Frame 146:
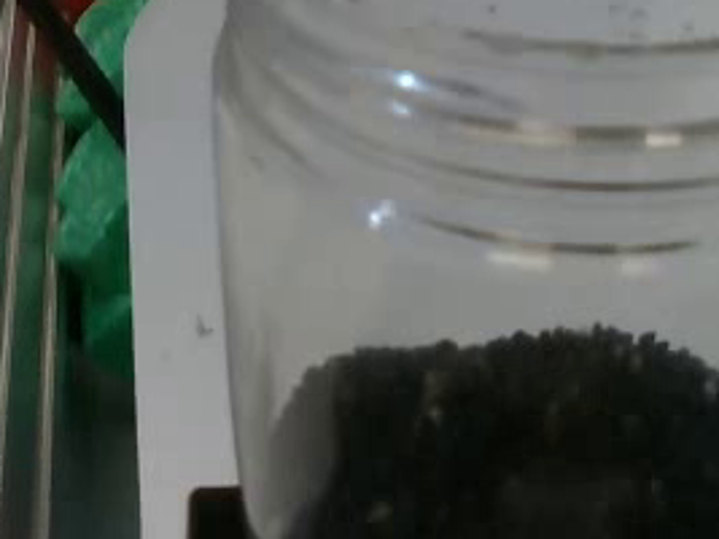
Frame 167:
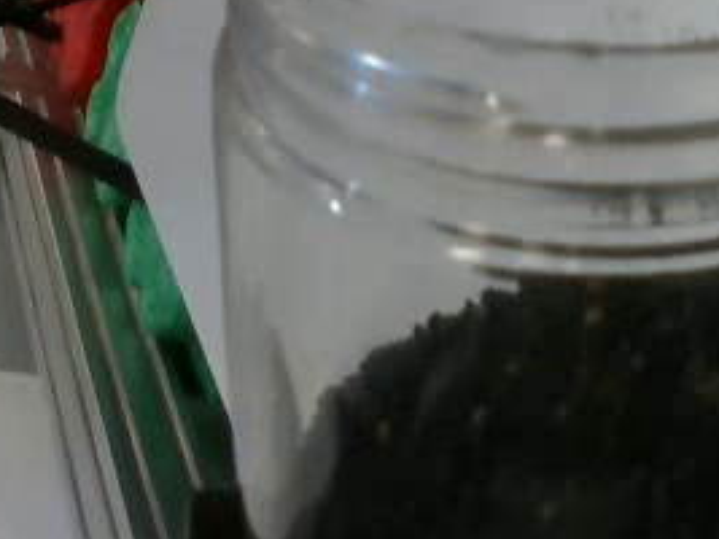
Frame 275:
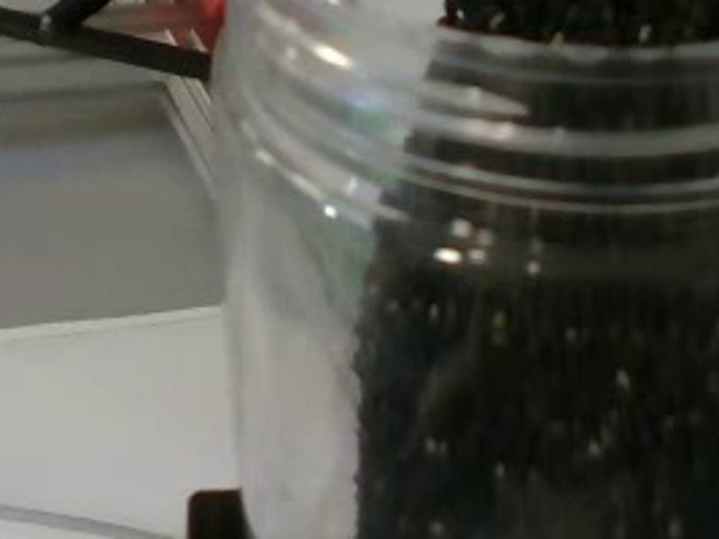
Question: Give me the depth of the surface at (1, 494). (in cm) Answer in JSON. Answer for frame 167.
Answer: {"estimate_cm": 90.0}

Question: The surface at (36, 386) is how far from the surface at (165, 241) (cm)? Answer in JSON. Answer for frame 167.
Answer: {"estimate_cm": 25.9}

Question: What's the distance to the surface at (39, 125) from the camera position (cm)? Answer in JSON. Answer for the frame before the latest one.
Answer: {"estimate_cm": 88.3}

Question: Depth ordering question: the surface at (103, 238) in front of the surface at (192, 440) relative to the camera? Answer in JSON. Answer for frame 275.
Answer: {"estimate": false}

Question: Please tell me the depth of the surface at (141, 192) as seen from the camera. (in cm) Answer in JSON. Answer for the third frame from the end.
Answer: {"estimate_cm": 74.2}

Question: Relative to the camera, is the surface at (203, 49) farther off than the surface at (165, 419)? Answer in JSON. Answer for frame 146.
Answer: {"estimate": true}

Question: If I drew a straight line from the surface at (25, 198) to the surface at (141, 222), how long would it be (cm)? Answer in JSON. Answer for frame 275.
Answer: {"estimate_cm": 8.6}

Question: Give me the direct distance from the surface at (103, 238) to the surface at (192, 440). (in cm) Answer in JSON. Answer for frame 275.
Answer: {"estimate_cm": 22.9}

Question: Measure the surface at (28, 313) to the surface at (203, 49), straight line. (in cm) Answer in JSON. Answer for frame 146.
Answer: {"estimate_cm": 19.0}

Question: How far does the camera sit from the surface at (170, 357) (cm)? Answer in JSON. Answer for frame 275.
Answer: {"estimate_cm": 98.2}

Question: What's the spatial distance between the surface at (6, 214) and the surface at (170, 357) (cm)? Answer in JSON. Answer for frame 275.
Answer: {"estimate_cm": 20.1}

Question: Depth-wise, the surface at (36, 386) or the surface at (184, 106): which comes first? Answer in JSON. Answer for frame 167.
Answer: {"estimate": "surface at (184, 106)"}

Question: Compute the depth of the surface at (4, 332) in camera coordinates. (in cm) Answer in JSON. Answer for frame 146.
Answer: {"estimate_cm": 84.3}

